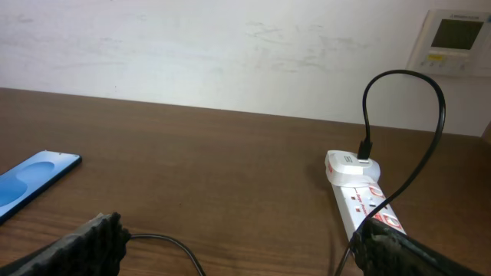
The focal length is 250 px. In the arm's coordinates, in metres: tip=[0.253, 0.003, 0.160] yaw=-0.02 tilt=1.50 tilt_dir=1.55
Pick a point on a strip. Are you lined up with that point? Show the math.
Strip: pixel (360, 195)
Where the gripper would land if lowered vertically: below the picture
Gap right in the picture: about 0.171 m
Gap up in the picture: about 0.198 m
Picture right, in the arm's axes = (cos(yaw), sin(yaw)) = (cos(-0.02), sin(-0.02)) = (1.000, -0.020)
Picture up, in the arm's axes = (-sin(yaw), cos(yaw)) = (0.020, 1.000)
Move = gap right * picture right + gap up * picture up = 0.171 * (1.000, -0.020) + 0.198 * (0.020, 1.000) = (0.175, 0.195) m
Goal = tip + move = (0.253, 0.003) + (0.175, 0.195) = (0.428, 0.198) m
Length of the move = sqrt(0.175^2 + 0.195^2) = 0.262 m
Lined up (within 0.02 m)? 0.262 >= 0.02, so no
